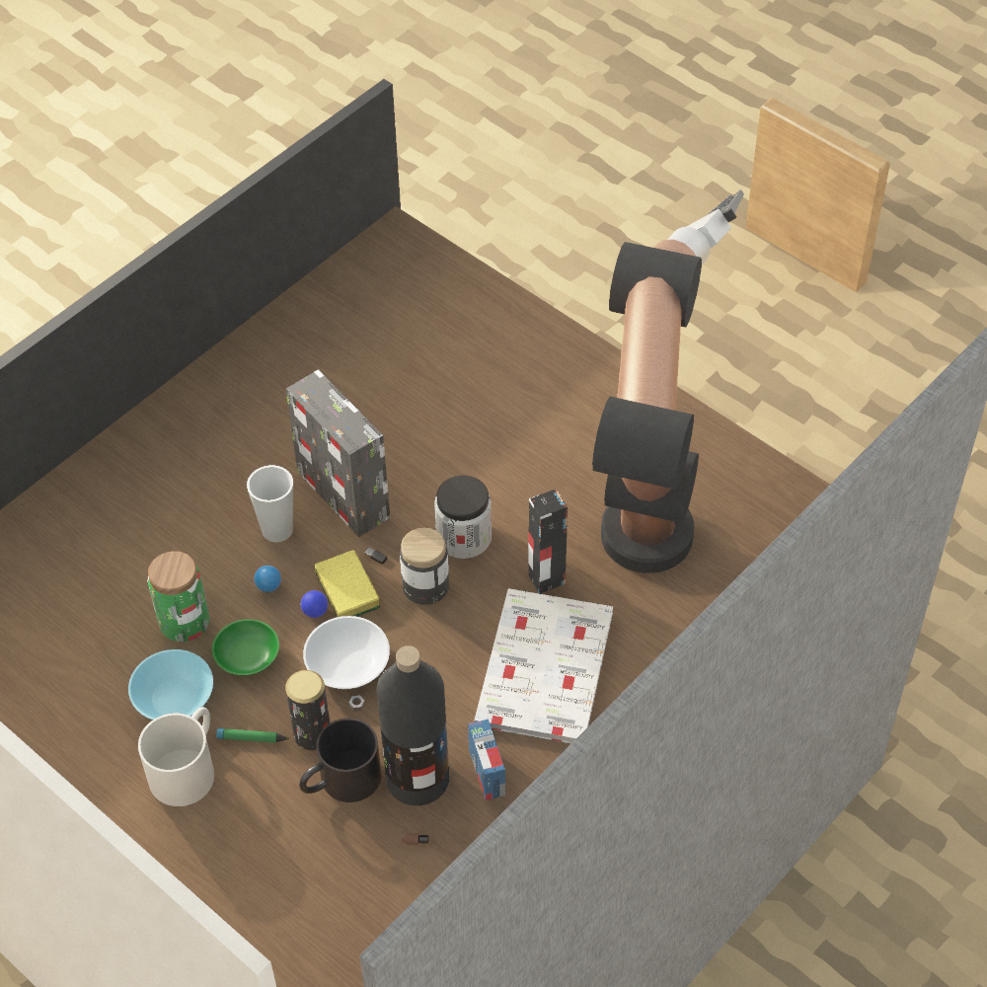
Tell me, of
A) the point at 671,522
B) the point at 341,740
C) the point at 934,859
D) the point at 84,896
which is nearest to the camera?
the point at 84,896

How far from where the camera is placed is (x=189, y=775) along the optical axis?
2.683 meters

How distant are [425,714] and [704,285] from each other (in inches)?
74.61

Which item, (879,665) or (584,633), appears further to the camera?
(879,665)

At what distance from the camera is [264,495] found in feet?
9.817

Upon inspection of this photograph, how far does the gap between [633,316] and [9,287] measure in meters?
1.869

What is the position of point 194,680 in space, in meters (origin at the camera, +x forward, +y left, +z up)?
(2.852, 0.429, -0.268)

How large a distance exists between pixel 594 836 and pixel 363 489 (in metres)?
0.745

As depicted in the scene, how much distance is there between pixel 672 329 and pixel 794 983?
115.0 cm

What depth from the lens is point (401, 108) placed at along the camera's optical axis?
457.2cm

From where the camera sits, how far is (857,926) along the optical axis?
10.898 ft

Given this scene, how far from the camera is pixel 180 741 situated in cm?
277.2

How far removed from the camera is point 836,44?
4.691 m

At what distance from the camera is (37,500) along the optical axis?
3.064m

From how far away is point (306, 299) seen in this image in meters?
3.317

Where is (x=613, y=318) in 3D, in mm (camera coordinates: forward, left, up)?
(4166, -251, 367)

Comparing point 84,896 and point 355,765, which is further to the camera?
point 355,765
